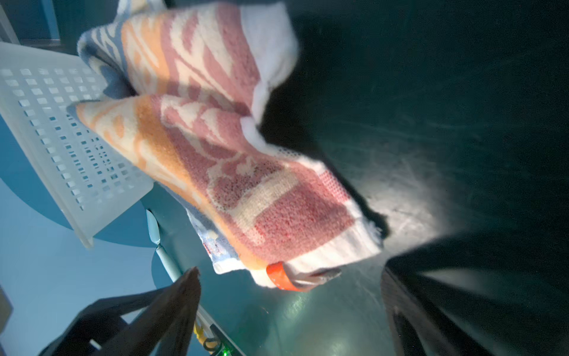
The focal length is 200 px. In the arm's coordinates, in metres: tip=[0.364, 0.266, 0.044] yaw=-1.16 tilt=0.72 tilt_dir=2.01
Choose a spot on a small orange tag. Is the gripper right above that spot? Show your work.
Small orange tag: pixel (279, 276)
Where the gripper would land: (299, 261)
Offset right in the picture ≈ -0.009 m
Offset up in the picture ≈ -0.013 m
Picture right, in the arm's axes = (cos(yaw), sin(yaw)) = (cos(-1.16), sin(-1.16)) = (0.399, -0.917)
Picture up, in the arm's axes = (-sin(yaw), cos(yaw)) = (0.917, 0.399)
Move = offset right × picture right + offset up × picture up = -0.009 × (0.399, -0.917) + (-0.013) × (0.917, 0.399) = (-0.016, 0.003) m
Goal = tip + move = (0.364, 0.266) + (-0.016, 0.003) = (0.348, 0.269) m
Length of the move = √((-0.016)² + 0.003²) = 0.016 m
Lined up (within 0.02 m)? 0.016 < 0.02, so yes
